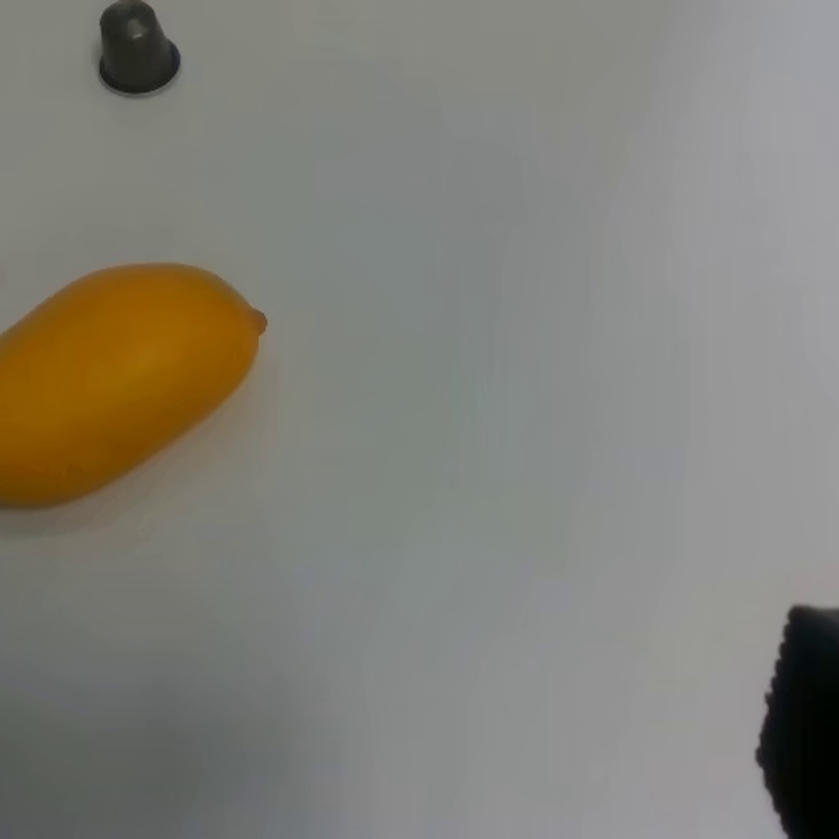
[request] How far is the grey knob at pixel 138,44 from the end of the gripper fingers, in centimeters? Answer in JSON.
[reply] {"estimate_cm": 38.1}
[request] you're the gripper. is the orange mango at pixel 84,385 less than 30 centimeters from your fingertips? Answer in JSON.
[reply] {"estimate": true}
